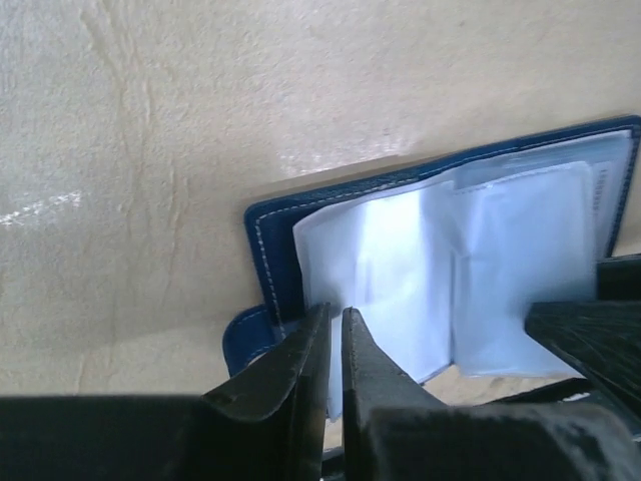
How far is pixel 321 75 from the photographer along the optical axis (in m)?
0.126

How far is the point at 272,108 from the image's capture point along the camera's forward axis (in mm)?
127

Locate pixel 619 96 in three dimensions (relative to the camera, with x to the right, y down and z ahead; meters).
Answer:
(0.117, -0.056, 0.157)

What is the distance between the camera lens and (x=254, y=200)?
13.9 cm

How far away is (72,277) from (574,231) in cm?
17.4

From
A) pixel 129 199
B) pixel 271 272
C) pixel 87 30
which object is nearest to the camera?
pixel 87 30

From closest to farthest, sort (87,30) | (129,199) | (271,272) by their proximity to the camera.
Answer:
(87,30) → (129,199) → (271,272)

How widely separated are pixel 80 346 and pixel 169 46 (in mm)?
99

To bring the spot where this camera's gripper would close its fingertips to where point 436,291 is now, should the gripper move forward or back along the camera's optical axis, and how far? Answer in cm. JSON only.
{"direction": "forward", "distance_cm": 2.0}

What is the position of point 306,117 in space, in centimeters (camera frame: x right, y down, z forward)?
(-0.4, -3.7, 13.1)

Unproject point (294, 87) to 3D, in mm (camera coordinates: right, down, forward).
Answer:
(-7, -44, 126)

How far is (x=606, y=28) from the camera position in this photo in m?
0.142

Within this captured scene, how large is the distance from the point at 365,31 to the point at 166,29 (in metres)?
0.053

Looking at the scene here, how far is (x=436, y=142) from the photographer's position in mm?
146

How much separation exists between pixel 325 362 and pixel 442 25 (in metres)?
0.105

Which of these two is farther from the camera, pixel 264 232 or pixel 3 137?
pixel 264 232

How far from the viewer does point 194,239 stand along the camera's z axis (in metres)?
0.140

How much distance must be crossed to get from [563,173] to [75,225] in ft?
0.539

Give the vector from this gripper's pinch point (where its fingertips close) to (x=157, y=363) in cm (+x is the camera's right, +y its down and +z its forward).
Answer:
(-6.3, 1.8, 1.0)

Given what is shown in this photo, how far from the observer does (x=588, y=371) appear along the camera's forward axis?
5.62 inches

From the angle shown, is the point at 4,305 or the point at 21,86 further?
the point at 4,305

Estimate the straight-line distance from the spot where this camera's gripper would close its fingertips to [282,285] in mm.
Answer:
22

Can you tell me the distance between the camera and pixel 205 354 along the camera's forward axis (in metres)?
0.162

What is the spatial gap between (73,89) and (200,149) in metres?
0.033

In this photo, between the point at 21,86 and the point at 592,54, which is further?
the point at 592,54

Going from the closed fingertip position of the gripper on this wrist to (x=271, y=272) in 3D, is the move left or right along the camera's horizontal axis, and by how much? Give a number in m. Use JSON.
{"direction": "left", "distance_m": 0.022}

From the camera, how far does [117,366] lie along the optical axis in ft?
0.506
